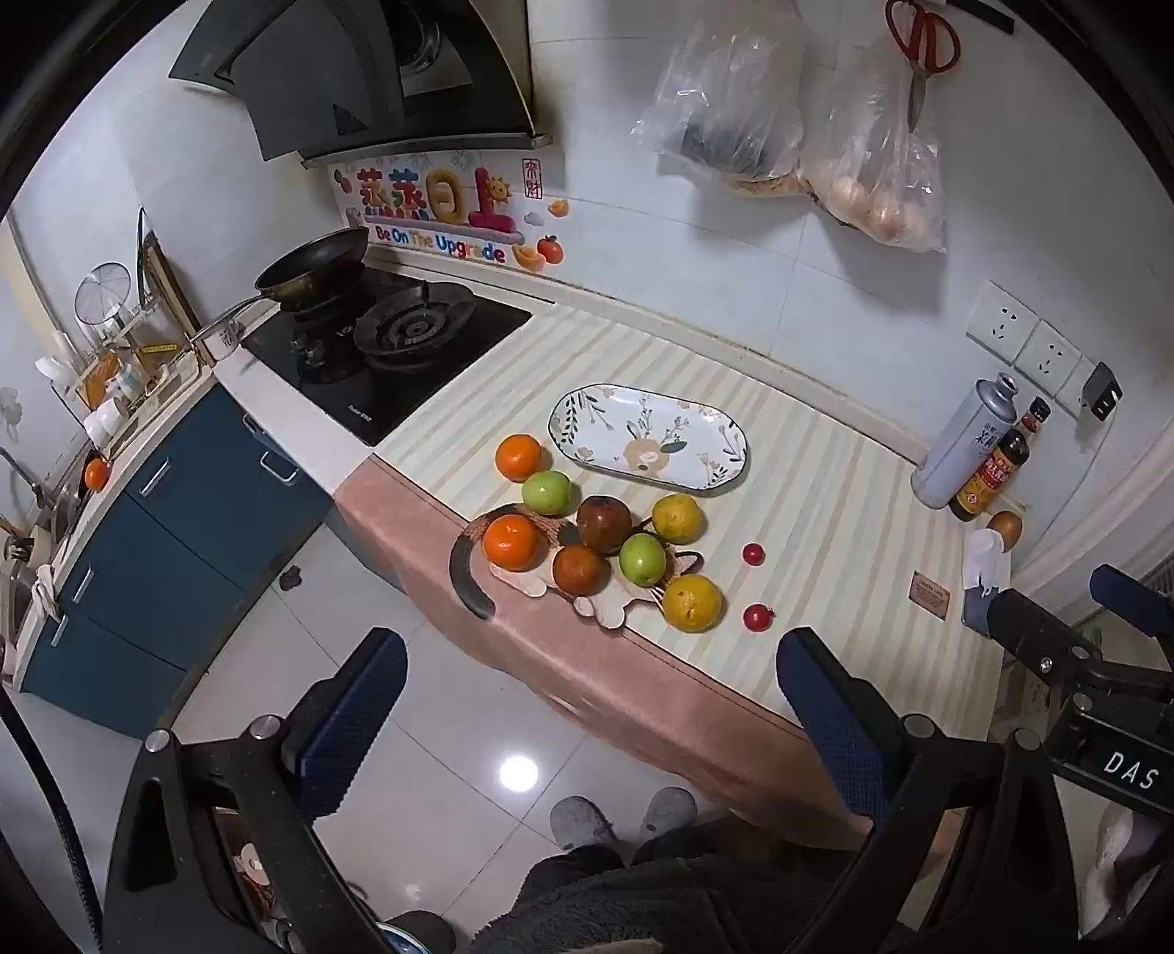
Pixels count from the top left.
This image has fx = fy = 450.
Of the brown fruit seen at (605, 518) and the oval floral plate seen at (613, 428), the smaller one in real life is the brown fruit.
The displacement taking the brown fruit seen at (605, 518) to the oval floral plate seen at (613, 428), expressed in the camera's left/right, up/down and forward/back, is 0.7 inches to the right, 4.9 inches up and 5.7 inches forward.
